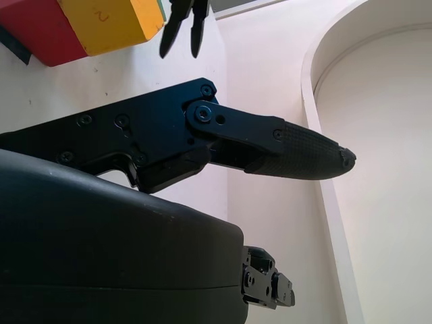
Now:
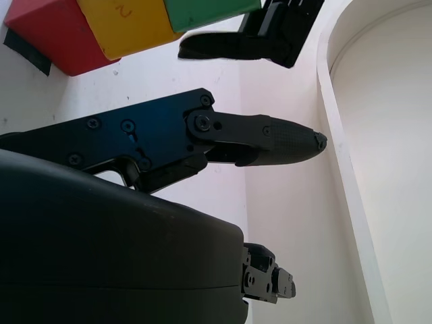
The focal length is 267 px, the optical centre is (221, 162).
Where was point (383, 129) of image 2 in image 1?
[363, 144]
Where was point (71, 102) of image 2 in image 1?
[49, 91]
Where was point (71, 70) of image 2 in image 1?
[50, 62]
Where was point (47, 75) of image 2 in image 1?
[26, 64]
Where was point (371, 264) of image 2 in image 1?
[347, 272]
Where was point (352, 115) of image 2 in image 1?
[335, 129]
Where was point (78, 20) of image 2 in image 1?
[57, 14]
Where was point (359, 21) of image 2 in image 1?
[342, 43]
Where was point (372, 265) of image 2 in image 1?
[348, 273]
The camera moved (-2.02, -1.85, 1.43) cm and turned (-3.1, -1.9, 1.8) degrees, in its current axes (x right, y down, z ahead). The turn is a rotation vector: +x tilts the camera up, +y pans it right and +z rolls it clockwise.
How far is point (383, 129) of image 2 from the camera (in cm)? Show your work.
In image 1: (363, 144)
Lens distortion: small
Corrected for the turn = (363, 144) rotated by (3.1, 1.9, -1.8) degrees = (375, 124)
Shift in x = 375 - 383 = -8 px, too small to triangulate
Depth by eye ≈ 86.8 cm
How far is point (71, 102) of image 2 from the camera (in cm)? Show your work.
In image 1: (49, 91)
Lens distortion: small
Corrected for the turn = (49, 91) rotated by (3.1, 1.9, -1.8) degrees = (56, 82)
Shift in y = 82 - 102 = -20 px
Pixels from centre = 82 - 162 = -80 px
Depth = (focal length * move down - pixels from centre * move ahead) / shift = (267 * (-1.85) - (-80) * 1.43) / (-20) = (-493.95 - (-114.4)) / (-20) = -379.55 / (-20) = 19.0 cm
